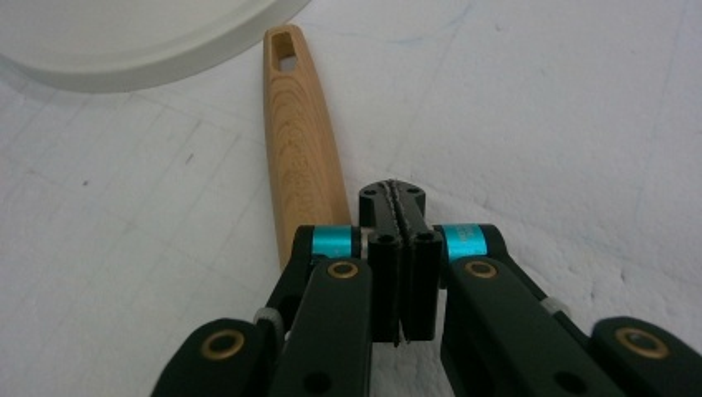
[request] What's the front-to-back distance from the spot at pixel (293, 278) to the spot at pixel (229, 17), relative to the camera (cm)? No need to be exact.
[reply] 7
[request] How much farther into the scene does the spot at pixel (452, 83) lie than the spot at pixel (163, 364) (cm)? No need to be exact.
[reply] 2
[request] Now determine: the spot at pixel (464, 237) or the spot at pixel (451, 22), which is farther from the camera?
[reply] spot at pixel (451, 22)
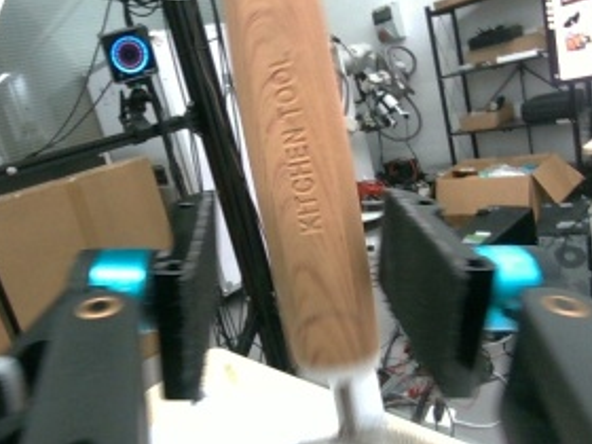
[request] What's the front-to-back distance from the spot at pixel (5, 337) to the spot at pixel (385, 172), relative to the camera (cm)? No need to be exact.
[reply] 145
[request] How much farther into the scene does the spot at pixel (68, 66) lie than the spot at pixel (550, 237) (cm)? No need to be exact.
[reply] 117
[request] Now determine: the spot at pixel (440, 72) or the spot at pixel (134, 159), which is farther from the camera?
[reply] spot at pixel (440, 72)
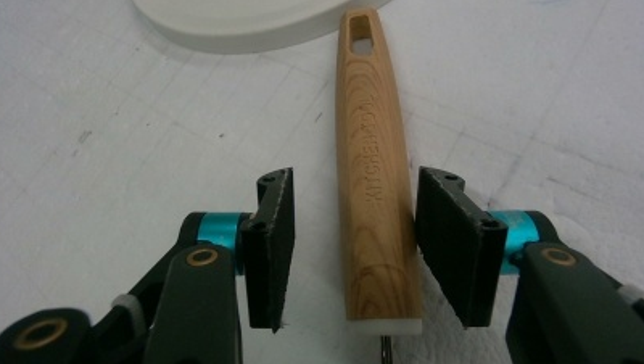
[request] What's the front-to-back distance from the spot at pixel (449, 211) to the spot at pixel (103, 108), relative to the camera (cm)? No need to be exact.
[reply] 11
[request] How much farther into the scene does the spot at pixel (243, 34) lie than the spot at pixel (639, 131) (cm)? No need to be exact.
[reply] 5
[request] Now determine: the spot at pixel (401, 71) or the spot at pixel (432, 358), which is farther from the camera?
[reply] spot at pixel (401, 71)
